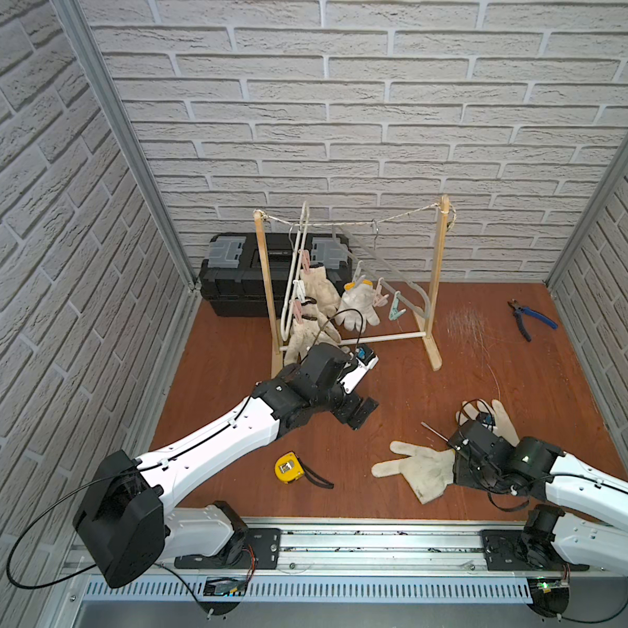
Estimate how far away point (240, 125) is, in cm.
89.6
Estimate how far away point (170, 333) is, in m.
1.149
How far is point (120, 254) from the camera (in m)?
0.896
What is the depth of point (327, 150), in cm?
94.3
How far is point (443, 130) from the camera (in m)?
0.901
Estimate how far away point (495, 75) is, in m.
0.811
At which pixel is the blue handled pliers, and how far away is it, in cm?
(519, 311), 114.7 cm
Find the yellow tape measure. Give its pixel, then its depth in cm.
(289, 467), 83.3 cm
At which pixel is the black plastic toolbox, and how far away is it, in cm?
(230, 281), 100.5 cm
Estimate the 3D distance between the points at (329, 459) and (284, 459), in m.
0.103
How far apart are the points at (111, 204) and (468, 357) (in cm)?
96.1
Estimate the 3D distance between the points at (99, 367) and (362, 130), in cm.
80.0
